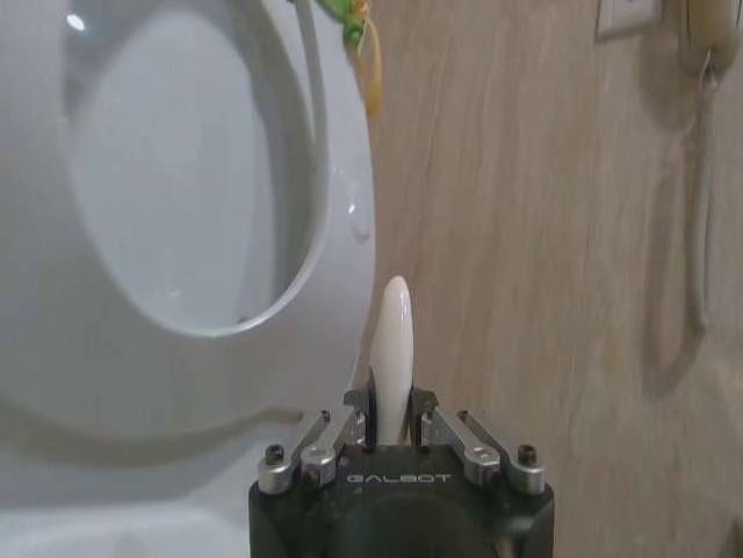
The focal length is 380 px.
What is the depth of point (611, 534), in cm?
49.8
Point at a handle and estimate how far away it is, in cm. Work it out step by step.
Location: (391, 337)
Endpoints: (370, 360), (413, 360)
Size in pixels = 413 - 370 = 43 px
Actual size: about 2.2 cm
Depth = focal length * actual size / size in pixels = 380 * 2.2 / 43 = 19.4 cm
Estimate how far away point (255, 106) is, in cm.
40.9
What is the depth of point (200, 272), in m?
0.342
